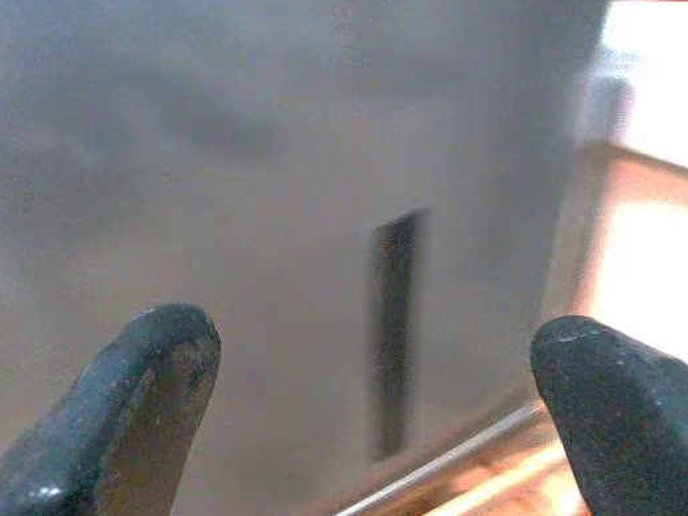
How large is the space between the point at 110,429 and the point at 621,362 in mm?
68

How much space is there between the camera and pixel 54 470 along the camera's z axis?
5.5 centimetres

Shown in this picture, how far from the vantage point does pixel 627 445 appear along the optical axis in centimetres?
7.5

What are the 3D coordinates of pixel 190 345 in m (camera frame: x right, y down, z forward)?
(-0.025, 0.014, 0.086)

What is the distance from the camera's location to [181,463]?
8.7cm

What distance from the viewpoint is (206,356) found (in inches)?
3.78

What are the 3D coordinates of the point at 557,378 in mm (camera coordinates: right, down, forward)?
(34, 19, 86)

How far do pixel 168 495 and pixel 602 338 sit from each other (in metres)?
0.070

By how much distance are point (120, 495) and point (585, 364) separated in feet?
0.217

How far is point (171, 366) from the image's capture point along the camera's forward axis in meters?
0.078

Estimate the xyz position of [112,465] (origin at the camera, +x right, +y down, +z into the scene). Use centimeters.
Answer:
(-2.6, 2.4, 6.0)

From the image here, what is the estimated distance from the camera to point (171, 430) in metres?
0.078

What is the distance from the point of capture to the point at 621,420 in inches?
3.00

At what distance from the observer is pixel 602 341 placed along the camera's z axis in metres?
0.080

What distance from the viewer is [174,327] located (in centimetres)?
8.4

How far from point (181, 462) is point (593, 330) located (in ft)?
0.228

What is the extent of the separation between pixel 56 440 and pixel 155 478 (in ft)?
0.061
